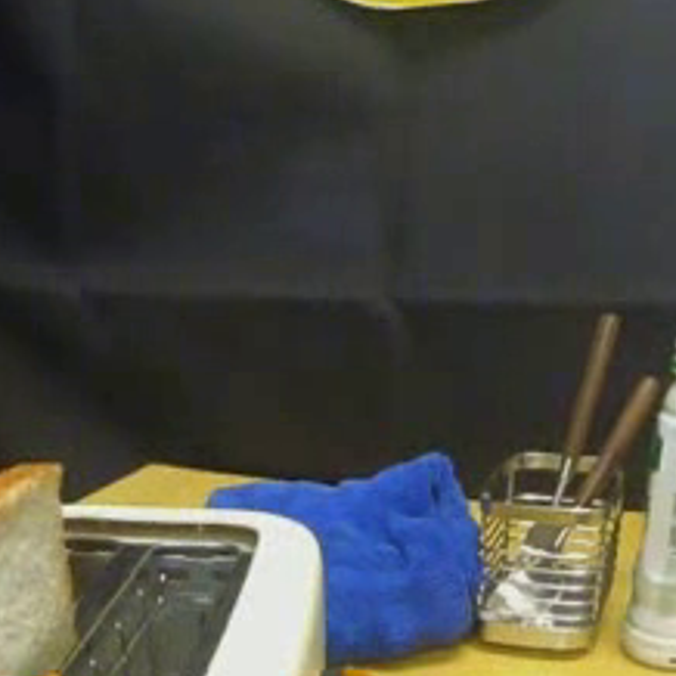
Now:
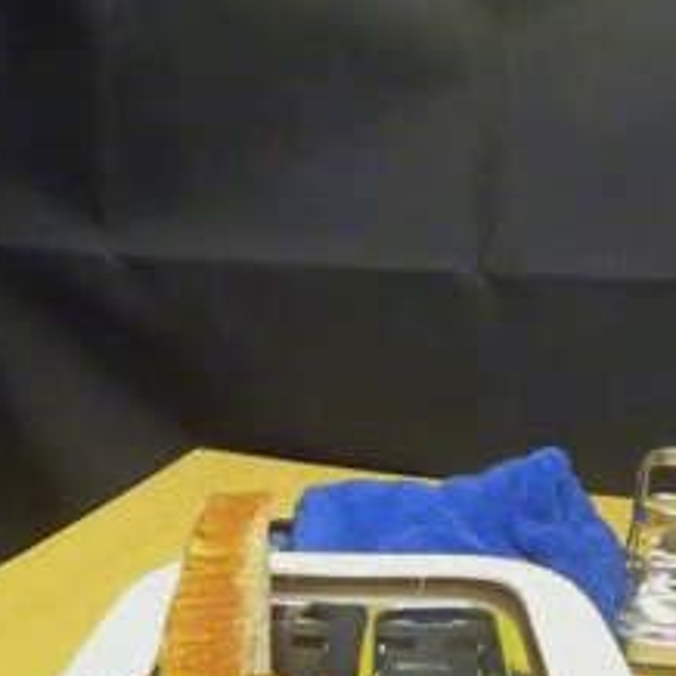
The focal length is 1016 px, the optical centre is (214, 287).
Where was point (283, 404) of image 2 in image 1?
[223, 423]
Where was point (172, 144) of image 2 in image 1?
[126, 187]
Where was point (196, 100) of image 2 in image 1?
[146, 148]
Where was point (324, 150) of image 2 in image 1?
[257, 191]
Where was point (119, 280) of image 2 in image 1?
[82, 311]
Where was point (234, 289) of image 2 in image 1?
[182, 318]
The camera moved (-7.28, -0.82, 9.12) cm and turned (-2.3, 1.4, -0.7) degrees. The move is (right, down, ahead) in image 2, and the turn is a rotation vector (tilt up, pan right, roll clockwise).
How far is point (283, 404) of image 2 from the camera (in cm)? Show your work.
Same point in image 1: (223, 423)
Lens distortion: too large to triangulate
Depth ≈ 88.3 cm
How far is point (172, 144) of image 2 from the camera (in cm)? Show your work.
Same point in image 1: (126, 187)
Lens distortion: too large to triangulate
Depth ≈ 91.0 cm
